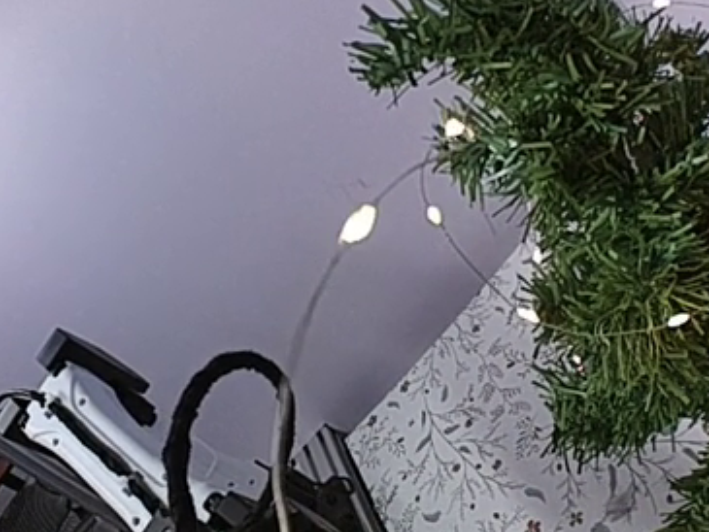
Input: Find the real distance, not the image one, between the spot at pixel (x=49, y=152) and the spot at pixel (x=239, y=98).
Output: 24.4 centimetres
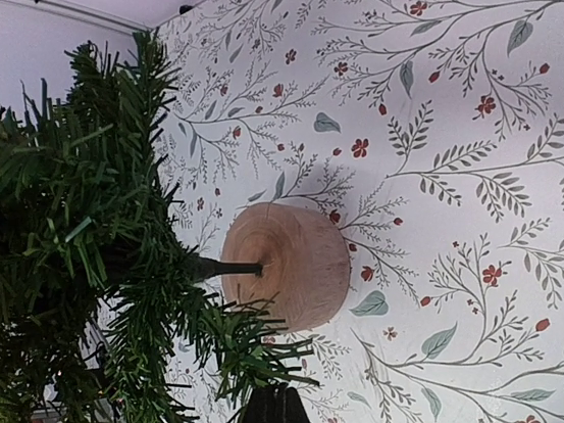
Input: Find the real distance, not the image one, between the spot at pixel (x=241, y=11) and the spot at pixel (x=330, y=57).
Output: 20.3 centimetres
